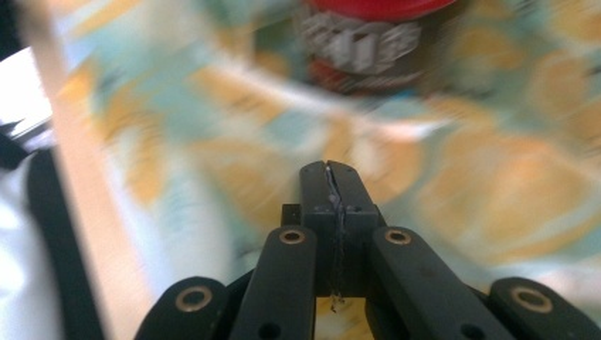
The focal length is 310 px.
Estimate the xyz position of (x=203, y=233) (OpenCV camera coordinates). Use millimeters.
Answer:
(-43, 28, 136)

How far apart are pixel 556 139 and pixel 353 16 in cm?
9.2

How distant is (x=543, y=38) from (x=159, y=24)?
0.627ft

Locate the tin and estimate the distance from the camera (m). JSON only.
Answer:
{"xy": [367, 43], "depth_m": 0.101}

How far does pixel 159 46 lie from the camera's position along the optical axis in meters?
0.172

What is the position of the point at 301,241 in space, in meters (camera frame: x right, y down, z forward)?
(0.000, 0.016, 0.069)

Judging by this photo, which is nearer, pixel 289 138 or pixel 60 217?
pixel 289 138

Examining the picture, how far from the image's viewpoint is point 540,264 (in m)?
0.113

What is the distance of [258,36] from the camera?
0.521ft

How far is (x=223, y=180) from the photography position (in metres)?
0.142

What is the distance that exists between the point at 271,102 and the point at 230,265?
0.252ft

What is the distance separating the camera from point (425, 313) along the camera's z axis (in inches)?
1.87

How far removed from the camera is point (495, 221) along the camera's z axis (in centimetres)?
11.6

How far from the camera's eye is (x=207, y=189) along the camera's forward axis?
14.1cm

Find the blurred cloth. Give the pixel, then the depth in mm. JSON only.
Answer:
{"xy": [213, 155], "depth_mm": 147}

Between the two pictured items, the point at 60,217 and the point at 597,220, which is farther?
the point at 60,217

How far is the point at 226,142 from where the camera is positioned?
0.487 ft

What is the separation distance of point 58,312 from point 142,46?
174 mm

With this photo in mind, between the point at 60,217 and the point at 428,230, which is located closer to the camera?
the point at 428,230
